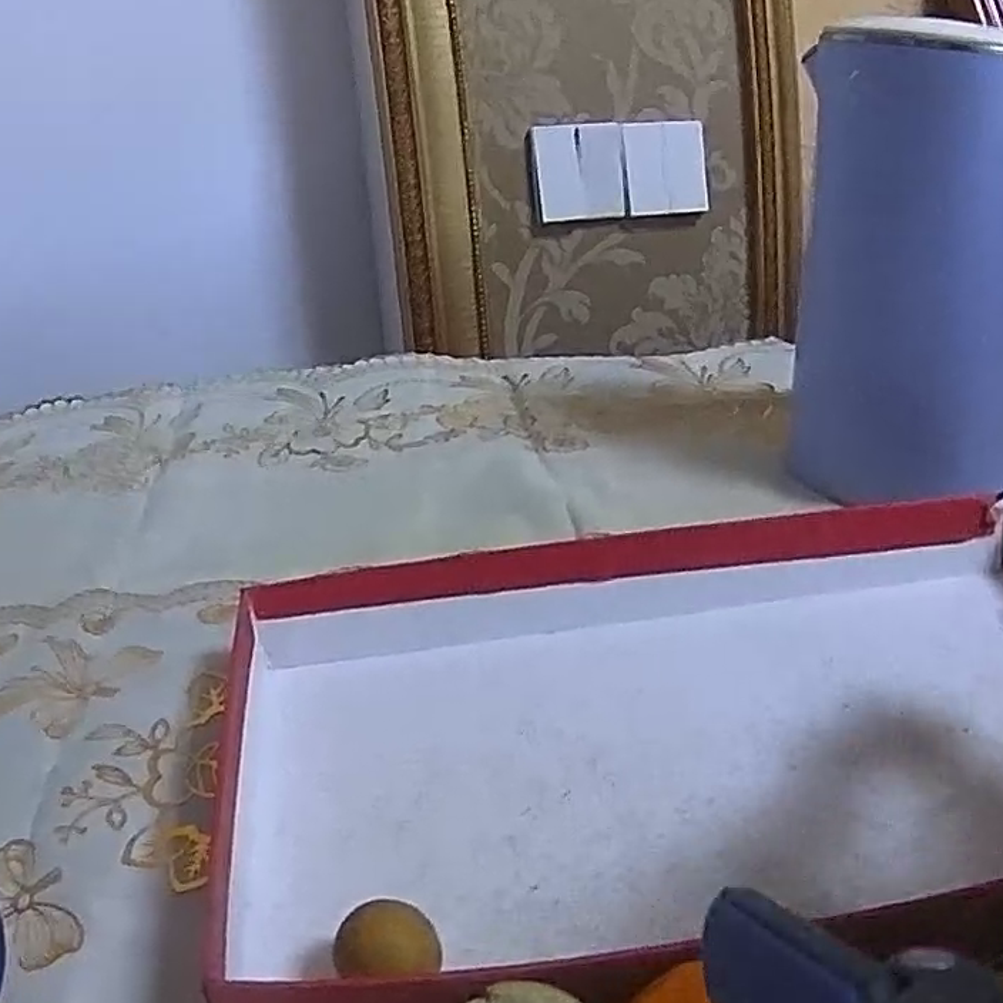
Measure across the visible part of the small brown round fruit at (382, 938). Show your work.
Physical size ≈ 2.5 cm
Opposite edges: (335, 938), (438, 938)
Size in pixels = 438 − 335 = 103 px
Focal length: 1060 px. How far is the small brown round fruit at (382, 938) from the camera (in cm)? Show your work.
Depth = focal length × physical size / size in pixels = 1060 × 2.5 / 103 = 25.7 cm
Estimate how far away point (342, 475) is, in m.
0.549
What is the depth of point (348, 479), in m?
0.544
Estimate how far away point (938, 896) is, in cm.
21.5
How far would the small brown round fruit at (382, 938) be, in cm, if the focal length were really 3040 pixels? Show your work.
Depth = focal length × physical size / size in pixels = 3040 × 2.5 / 103 = 73.8 cm
